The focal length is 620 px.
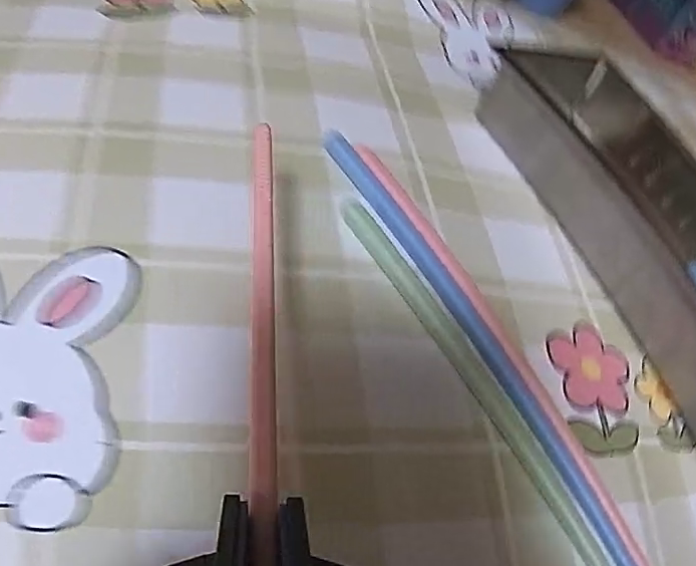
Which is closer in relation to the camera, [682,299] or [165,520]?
[165,520]

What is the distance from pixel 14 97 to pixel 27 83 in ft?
0.035

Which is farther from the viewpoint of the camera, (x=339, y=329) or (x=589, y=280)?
(x=589, y=280)

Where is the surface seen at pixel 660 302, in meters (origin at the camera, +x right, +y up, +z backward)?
(0.127, -0.005, -0.227)

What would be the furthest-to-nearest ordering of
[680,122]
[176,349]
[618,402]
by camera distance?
[680,122] > [618,402] > [176,349]

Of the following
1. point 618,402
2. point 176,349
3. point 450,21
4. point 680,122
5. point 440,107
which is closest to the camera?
point 176,349

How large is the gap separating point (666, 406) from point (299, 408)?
157 mm

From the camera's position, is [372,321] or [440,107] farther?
[440,107]

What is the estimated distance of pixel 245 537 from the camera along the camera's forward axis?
0.342 feet

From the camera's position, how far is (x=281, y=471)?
0.163 meters

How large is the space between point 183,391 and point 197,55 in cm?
16.9

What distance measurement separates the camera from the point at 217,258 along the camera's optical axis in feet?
0.651

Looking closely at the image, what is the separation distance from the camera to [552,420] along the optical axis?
0.201 m

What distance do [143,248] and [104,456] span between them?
0.072m

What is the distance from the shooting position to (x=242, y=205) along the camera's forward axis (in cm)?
21.6

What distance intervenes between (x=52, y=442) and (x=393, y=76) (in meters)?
0.236

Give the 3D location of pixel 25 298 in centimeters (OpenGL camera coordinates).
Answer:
(-9.6, -0.3, -16.8)

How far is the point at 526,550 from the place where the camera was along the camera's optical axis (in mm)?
171

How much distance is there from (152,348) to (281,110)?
0.419 feet

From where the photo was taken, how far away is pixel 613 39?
21.20 inches

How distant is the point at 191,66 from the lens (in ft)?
0.846

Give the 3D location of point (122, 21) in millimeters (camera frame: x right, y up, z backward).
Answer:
(-104, 130, -268)

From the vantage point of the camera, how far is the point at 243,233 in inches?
8.20
